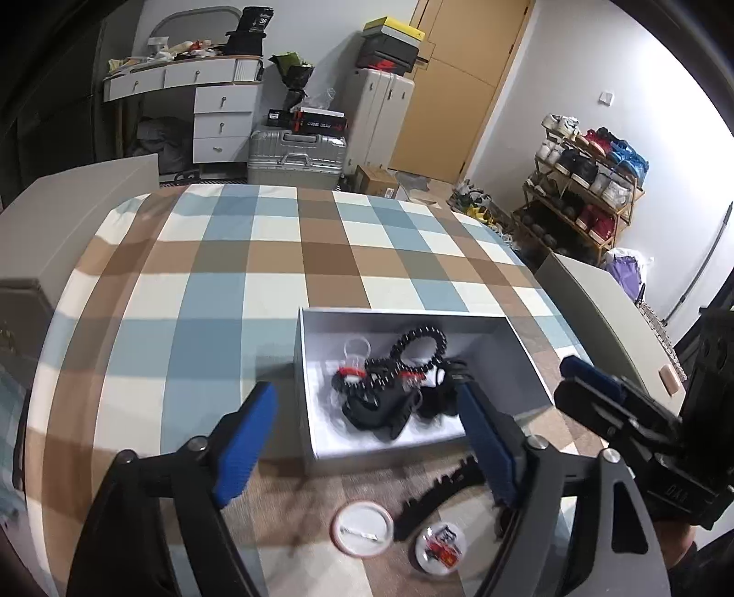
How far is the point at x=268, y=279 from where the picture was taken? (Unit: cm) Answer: 28.2 centimetres
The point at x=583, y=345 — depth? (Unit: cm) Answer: 39.0 centimetres
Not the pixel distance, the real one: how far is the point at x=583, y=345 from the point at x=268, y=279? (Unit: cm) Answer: 50.5 centimetres
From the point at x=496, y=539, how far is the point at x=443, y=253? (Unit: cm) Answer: 38.3 centimetres
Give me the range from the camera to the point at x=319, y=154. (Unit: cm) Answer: 120.4 centimetres
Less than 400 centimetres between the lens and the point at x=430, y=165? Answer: yes
